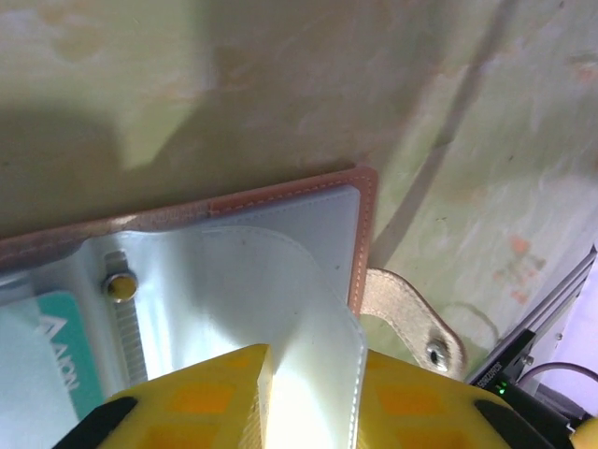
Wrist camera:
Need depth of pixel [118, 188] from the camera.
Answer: Around 7.4 centimetres.
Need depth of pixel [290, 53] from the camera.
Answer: Around 8.8 centimetres.
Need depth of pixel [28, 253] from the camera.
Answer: Around 6.4 centimetres.
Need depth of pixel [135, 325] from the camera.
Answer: Around 8.2 centimetres.
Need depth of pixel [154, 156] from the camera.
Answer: Around 7.6 centimetres.
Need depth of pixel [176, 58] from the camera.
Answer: Around 7.2 centimetres.
